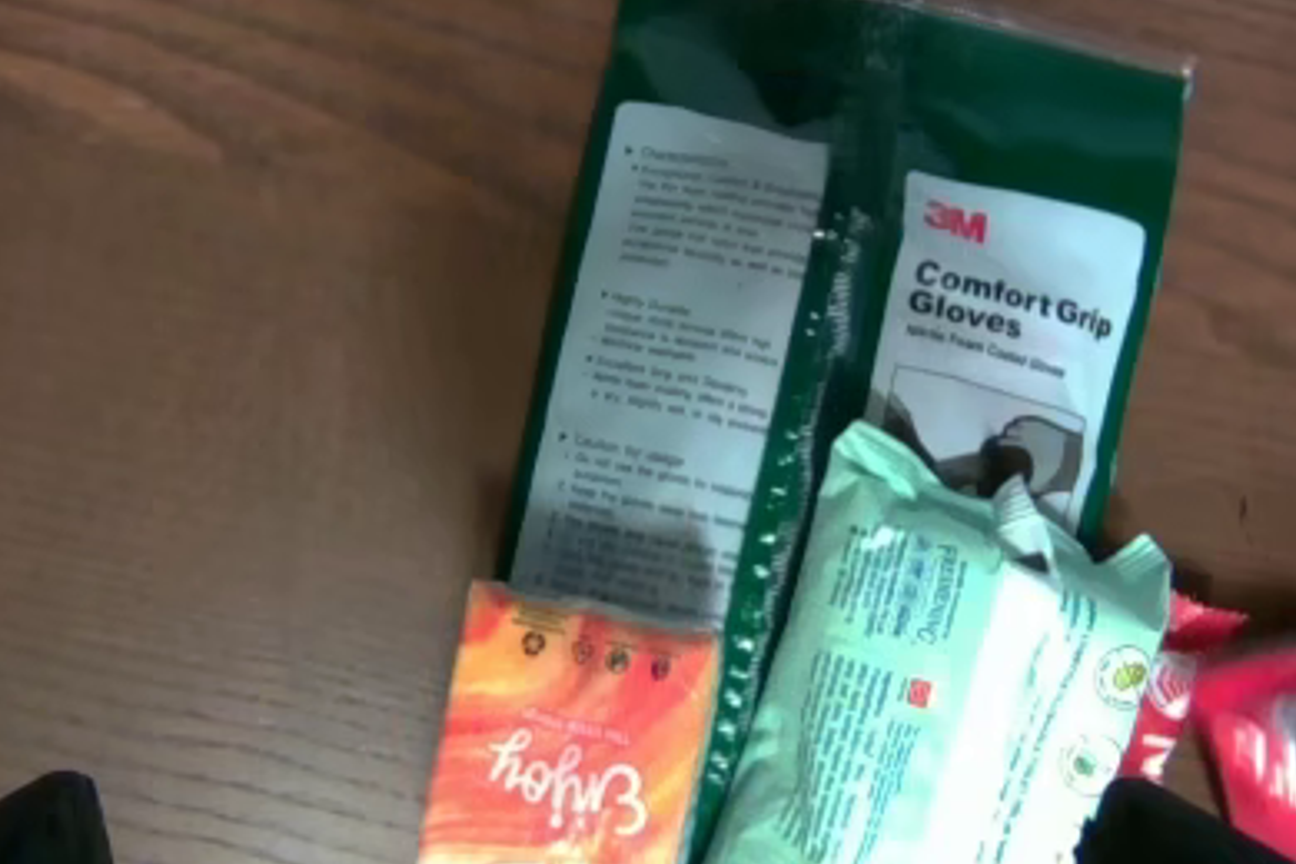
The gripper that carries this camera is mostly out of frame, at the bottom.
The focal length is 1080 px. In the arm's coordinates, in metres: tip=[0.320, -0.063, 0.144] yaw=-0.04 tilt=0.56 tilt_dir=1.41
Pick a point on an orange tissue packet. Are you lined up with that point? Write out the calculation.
Orange tissue packet: at (566, 769)
Where the gripper would land: (537, 691)
Offset right in the image ≈ 0.006 m
Offset up in the image ≈ -0.014 m
Image right, in the arm's axes = (cos(yaw), sin(yaw)) = (cos(-0.04), sin(-0.04)) = (0.999, -0.040)
Image up, in the arm's axes = (-sin(yaw), cos(yaw)) = (0.040, 0.999)
Move = offset right · image right + offset up · image up = 0.006 · (0.999, -0.040) + (-0.014) · (0.040, 0.999) = (0.005, -0.014) m
New position = tip + move = (0.320, -0.063) + (0.005, -0.014) = (0.325, -0.077) m
Distance to move = √(0.005² + (-0.014)²) = 0.015 m
Lined up (within 0.02 m)? 0.015 < 0.02, so yes
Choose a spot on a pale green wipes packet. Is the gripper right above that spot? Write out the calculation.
Pale green wipes packet: at (972, 639)
Where the gripper would land: (537, 691)
Offset right in the image ≈ 0.086 m
Offset up in the image ≈ 0.010 m
Image right, in the arm's axes = (cos(yaw), sin(yaw)) = (cos(-0.04), sin(-0.04)) = (0.999, -0.040)
Image up, in the arm's axes = (-sin(yaw), cos(yaw)) = (0.040, 0.999)
Move = offset right · image right + offset up · image up = 0.086 · (0.999, -0.040) + 0.010 · (0.040, 0.999) = (0.086, 0.007) m
New position = tip + move = (0.320, -0.063) + (0.086, 0.007) = (0.406, -0.056) m
Distance to move = √(0.086² + 0.007²) = 0.086 m
Lined up (within 0.02 m)? 0.086 ≥ 0.02, so no
